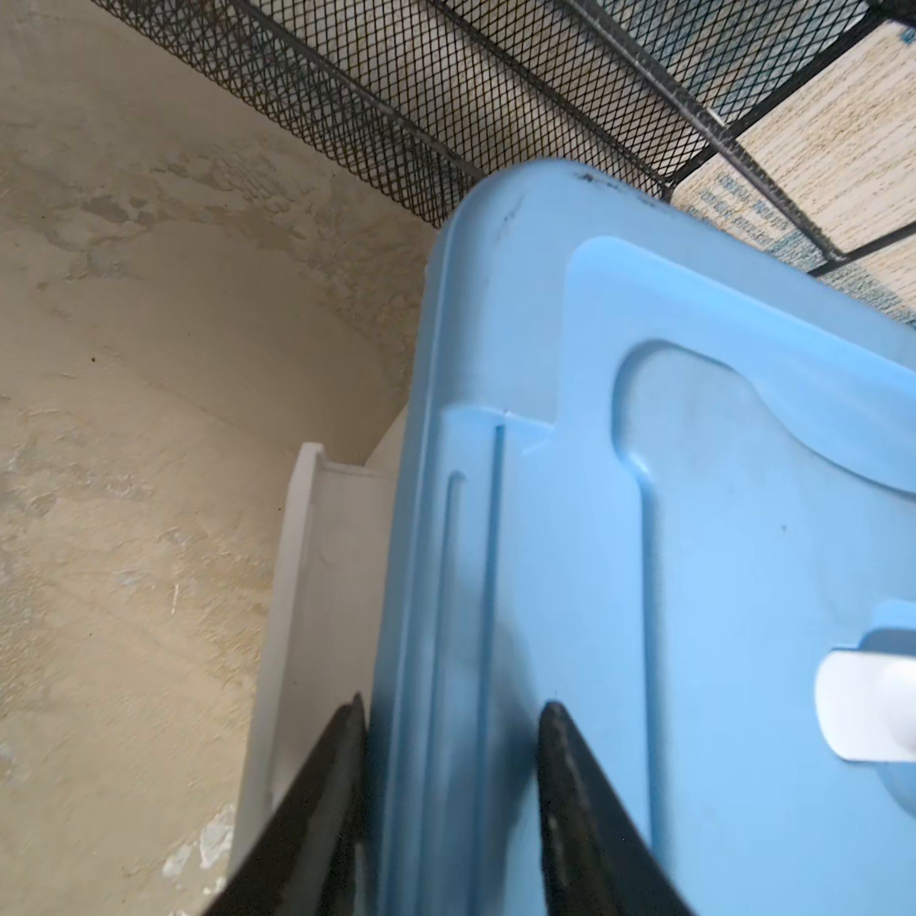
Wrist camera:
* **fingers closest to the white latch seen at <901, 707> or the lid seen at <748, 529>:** The lid
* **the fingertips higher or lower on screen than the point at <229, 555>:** Lower
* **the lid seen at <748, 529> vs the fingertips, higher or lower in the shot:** Higher
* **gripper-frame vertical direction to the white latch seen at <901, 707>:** Down
